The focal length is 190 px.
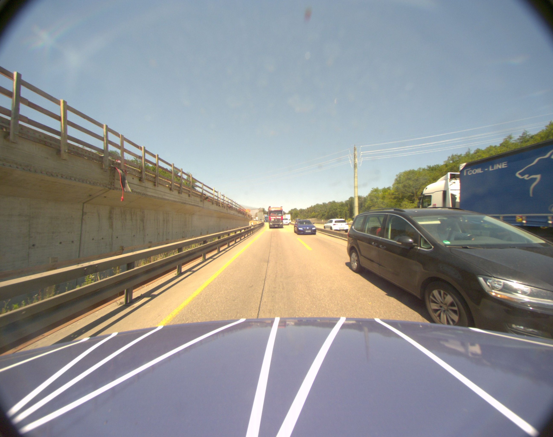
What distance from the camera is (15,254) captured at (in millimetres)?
5582

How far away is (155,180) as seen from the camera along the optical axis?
1012cm

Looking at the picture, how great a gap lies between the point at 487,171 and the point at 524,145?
8054cm

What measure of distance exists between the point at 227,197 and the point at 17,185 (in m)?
20.5

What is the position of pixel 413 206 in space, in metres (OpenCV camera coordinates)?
(45.42, -4.69, 64.79)

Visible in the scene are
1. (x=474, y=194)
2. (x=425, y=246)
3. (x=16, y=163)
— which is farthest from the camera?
(x=474, y=194)

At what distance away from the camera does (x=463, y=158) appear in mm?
76357

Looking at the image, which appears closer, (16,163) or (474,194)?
(16,163)

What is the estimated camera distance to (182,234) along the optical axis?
15732mm

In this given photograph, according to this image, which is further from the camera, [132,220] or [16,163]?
[132,220]

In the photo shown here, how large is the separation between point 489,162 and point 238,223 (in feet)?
132

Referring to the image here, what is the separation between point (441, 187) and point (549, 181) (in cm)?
439

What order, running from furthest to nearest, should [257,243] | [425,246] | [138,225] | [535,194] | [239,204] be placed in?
[239,204], [257,243], [138,225], [535,194], [425,246]

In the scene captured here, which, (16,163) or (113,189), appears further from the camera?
(113,189)

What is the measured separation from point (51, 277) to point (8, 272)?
60.3 inches

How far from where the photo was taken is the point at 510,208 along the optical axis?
7.40 metres

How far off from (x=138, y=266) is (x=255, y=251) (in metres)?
6.50

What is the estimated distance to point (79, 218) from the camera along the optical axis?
7401 millimetres

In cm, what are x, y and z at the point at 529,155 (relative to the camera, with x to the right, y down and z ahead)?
(885, -227, 683)

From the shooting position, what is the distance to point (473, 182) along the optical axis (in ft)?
30.3

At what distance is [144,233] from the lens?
1115 cm

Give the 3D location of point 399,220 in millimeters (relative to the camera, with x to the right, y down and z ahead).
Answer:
(2717, 2, 4330)

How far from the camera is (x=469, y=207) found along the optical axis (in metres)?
8.98
